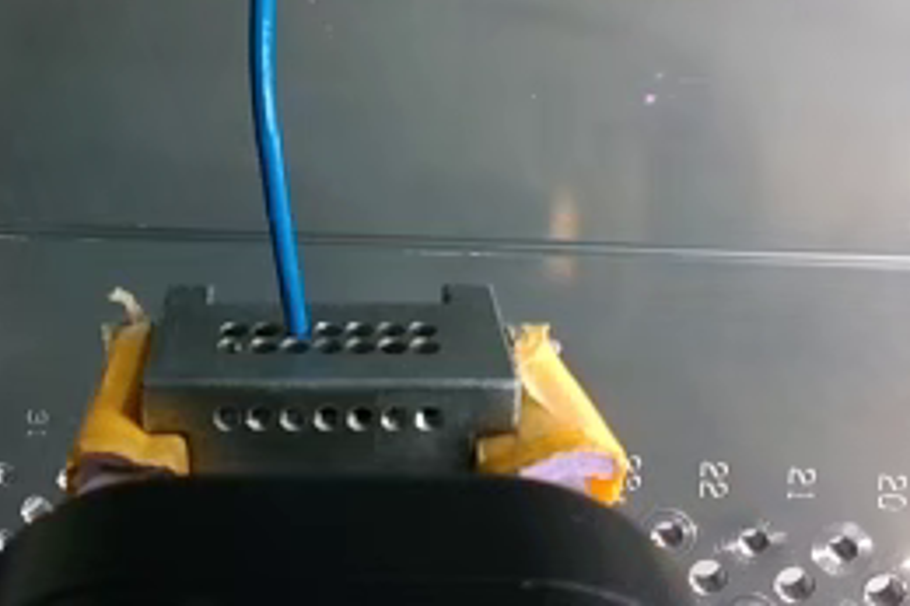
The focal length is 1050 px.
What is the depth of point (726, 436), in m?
0.256
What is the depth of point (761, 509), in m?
0.256
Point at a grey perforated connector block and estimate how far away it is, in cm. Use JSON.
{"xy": [369, 397], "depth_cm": 11.4}
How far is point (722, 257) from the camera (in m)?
0.252
